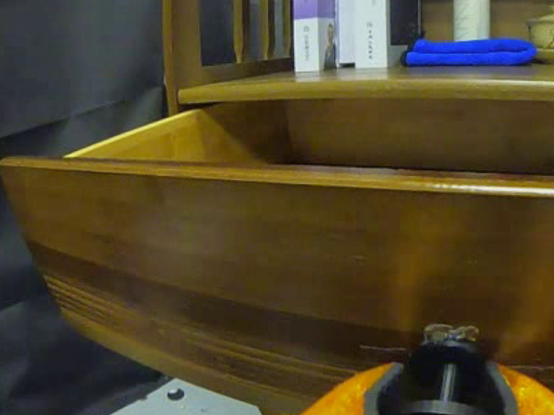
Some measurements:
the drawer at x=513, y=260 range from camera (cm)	12
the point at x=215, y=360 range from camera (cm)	21
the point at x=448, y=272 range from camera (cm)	13
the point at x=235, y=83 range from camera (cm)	38
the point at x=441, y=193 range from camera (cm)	12
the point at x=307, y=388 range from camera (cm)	18
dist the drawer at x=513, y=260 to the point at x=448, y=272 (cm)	2
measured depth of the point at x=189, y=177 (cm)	17
